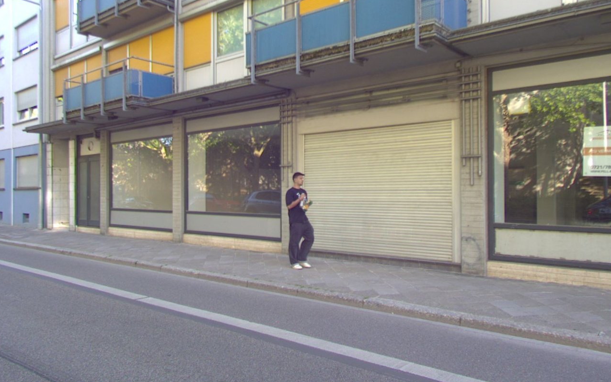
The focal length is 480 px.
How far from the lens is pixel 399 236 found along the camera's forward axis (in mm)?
9065

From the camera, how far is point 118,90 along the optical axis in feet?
40.3

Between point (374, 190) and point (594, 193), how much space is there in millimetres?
13216

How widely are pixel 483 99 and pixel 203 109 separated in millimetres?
6888

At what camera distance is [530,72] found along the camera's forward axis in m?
7.66

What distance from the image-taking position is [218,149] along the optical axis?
19.2 metres

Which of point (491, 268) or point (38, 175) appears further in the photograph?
point (38, 175)

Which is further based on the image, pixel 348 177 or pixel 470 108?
pixel 348 177

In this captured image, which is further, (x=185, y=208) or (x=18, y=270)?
(x=185, y=208)

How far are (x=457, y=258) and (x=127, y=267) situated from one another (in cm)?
683

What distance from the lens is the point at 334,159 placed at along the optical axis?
32.5 feet

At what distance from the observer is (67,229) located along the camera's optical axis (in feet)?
57.7

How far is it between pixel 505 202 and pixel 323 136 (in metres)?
3.68

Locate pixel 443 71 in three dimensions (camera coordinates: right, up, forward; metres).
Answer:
(2.39, 2.02, 8.45)

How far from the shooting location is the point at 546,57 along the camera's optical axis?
757 cm

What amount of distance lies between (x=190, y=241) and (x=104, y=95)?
15.0 feet

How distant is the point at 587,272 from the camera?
722 centimetres

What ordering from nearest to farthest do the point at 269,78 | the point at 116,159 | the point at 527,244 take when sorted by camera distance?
1. the point at 527,244
2. the point at 269,78
3. the point at 116,159

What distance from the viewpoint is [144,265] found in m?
9.92

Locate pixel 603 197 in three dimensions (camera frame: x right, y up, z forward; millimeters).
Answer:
(10959, -238, 18483)

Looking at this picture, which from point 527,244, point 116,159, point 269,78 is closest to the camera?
point 527,244

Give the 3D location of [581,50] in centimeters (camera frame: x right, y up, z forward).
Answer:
(403, 200, 727)

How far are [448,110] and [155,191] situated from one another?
11.5m
